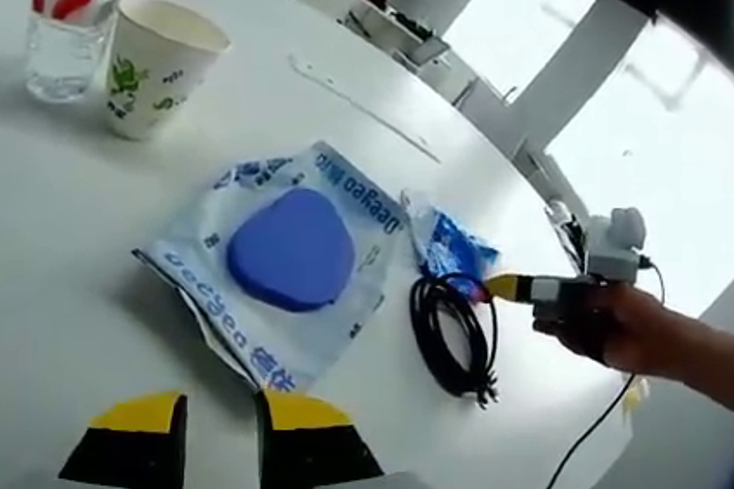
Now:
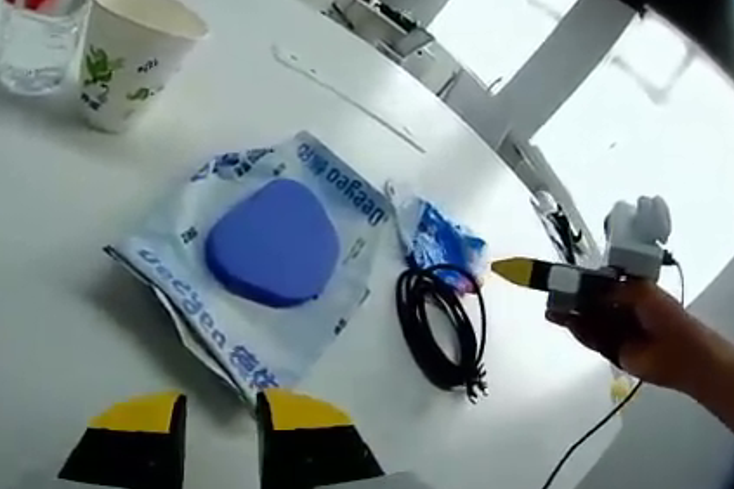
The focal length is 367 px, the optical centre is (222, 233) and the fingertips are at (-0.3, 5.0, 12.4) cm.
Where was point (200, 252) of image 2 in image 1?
[222, 257]
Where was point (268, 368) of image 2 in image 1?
[285, 369]
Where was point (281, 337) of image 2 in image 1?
[299, 340]
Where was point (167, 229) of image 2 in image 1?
[191, 235]
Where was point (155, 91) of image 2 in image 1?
[179, 101]
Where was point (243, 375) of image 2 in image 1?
[262, 375]
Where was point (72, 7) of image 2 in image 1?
[98, 18]
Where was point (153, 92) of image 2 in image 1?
[177, 102]
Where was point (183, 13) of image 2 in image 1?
[206, 25]
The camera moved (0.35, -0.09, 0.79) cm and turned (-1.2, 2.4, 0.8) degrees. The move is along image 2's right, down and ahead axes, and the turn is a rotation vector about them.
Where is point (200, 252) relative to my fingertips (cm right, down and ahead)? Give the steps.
In image 1: (222, 257)
Lens distortion: small
With the camera's turn undone = (222, 257) rotated by (1.2, -2.4, -0.8) degrees = (207, 249)
Parallax in x = 207 − 200 = 7 px, too small to triangulate
Depth by eye ≈ 19.4 cm
Right of the camera = (x − centre x) × depth ÷ focal length = (200 − 222) × 19.4 ÷ 367 = -1.2 cm
Down from the camera = (y − centre y) × depth ÷ focal length = (252 − 233) × 19.4 ÷ 367 = 1.0 cm
Offset = (right, down, depth) − fingertips = (-1.2, 1.0, 19.4) − (-0.3, 5.0, 12.4) = (-0.9, -4.0, 7.0) cm
Between the fingers? no
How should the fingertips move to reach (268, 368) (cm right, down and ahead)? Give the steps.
In image 1: (285, 369)
Lens distortion: small
With the camera's turn undone = (285, 369) rotated by (1.2, -2.4, -0.8) degrees = (271, 359)
Parallax in y = 359 − 368 = -9 px, too small to triangulate
Depth by eye ≈ 16.2 cm
Right of the camera ≈ 2.1 cm
Down from the camera ≈ 6.3 cm
Offset = (right, down, depth) − fingertips = (2.1, 6.3, 16.2) − (-0.3, 5.0, 12.4) = (2.4, 1.3, 3.8) cm
Between the fingers? no
